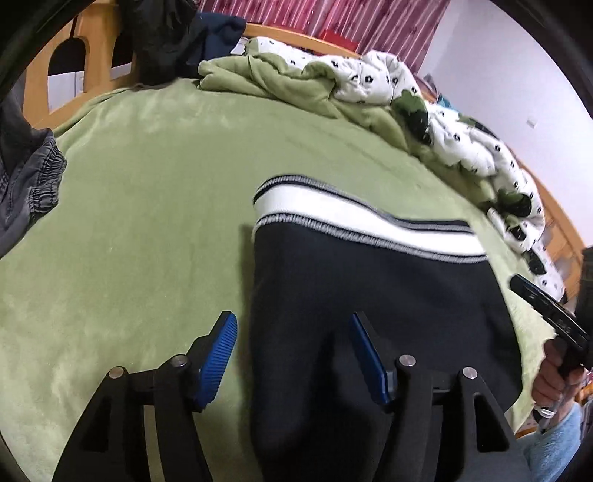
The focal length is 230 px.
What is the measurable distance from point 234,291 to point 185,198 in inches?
4.82

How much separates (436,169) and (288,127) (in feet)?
1.801

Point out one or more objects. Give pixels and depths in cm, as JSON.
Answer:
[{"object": "green bed cover", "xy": [148, 222], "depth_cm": 18.7}]

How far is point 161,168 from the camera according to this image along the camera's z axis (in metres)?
0.240

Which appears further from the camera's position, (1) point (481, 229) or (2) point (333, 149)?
(1) point (481, 229)

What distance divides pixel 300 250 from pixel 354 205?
0.068 metres

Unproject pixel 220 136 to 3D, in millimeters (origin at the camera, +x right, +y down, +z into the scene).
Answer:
(-120, -201, 328)

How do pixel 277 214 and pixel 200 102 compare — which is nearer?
pixel 277 214

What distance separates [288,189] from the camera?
167 millimetres

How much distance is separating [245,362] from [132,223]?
0.545 ft

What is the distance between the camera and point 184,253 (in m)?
0.182

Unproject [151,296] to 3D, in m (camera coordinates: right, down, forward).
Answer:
(-0.108, 0.030, 0.149)

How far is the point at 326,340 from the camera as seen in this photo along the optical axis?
0.127 metres

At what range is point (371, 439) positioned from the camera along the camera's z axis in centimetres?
9.0

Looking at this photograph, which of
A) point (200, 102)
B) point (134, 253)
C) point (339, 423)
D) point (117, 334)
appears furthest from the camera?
point (200, 102)

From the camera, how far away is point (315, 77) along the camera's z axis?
1.675 feet

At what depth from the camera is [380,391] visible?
2.54 inches

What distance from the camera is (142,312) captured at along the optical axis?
0.139 metres
